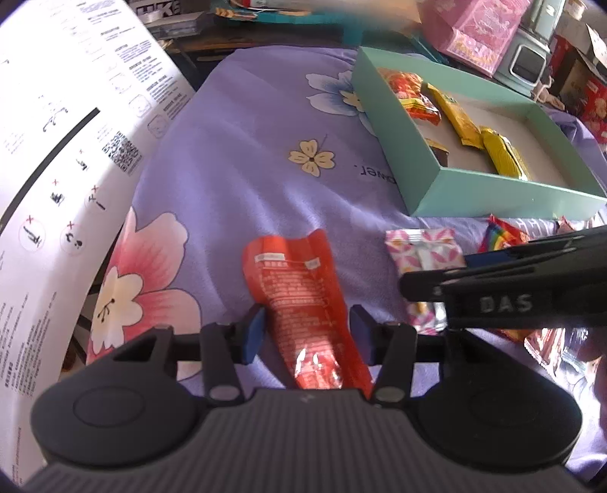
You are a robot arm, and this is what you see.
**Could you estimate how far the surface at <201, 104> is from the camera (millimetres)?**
282 mm

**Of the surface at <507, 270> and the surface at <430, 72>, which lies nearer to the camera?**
The surface at <507, 270>

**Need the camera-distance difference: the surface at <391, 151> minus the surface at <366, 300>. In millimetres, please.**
69 mm

